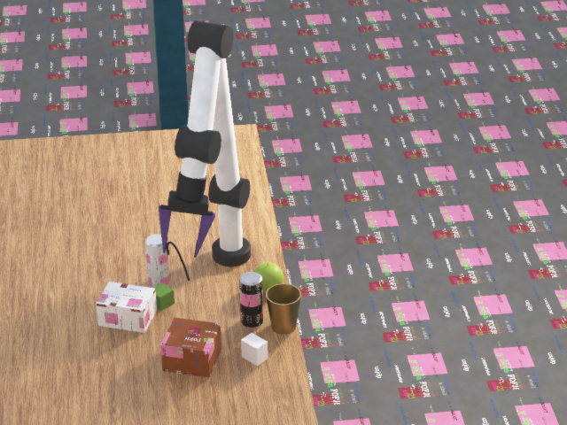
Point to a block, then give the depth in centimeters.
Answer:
(164, 297), 342.0 centimeters

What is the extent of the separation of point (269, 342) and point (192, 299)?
0.251 m

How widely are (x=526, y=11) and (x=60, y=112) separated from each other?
230.6cm

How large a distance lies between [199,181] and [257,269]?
371mm

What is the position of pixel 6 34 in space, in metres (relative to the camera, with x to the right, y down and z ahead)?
(-1.286, -0.829, 6.658)

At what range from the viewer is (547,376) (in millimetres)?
4577

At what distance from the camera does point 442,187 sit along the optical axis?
5.524m

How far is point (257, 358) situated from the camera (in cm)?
324.6

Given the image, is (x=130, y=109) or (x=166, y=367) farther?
(x=130, y=109)

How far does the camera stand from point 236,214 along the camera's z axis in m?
3.524

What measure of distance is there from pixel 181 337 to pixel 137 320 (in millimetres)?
166

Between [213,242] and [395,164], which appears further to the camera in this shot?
[395,164]

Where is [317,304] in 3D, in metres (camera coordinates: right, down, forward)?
(0.117, 0.314, 4.906)

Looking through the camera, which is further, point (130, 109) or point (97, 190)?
point (130, 109)

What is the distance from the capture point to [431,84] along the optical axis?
621.9 centimetres

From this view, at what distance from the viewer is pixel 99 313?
3366 mm

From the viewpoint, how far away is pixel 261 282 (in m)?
3.319

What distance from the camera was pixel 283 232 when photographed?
17.298 ft
